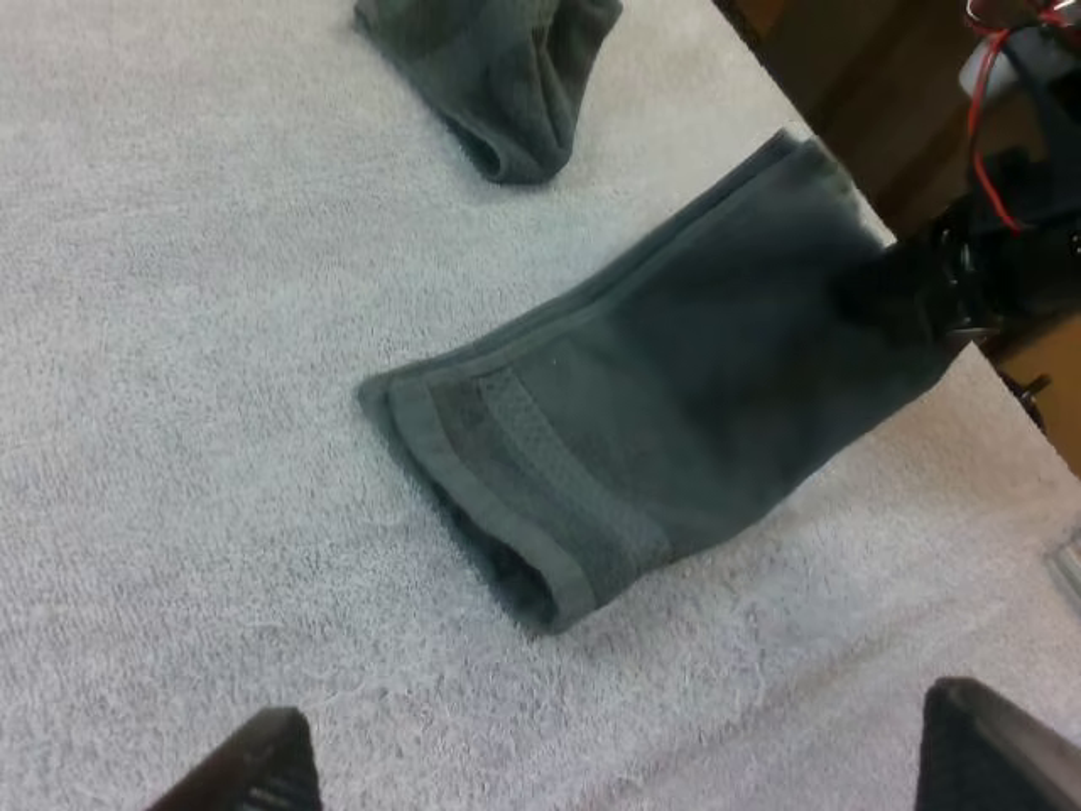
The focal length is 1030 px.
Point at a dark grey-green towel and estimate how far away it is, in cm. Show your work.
Pixel: (620, 429)
Endpoints: (456, 514), (829, 292)
Size in the image = sqrt((829 - 456)^2 + (514 - 292)^2) = 434 px
Physical size: about 18.3 cm
Depth = focal length * physical size / size in the image = 1030 * 18.3 / 434 = 43.4 cm
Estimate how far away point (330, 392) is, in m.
0.391
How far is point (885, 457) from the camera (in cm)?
50.5
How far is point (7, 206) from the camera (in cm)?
37.4
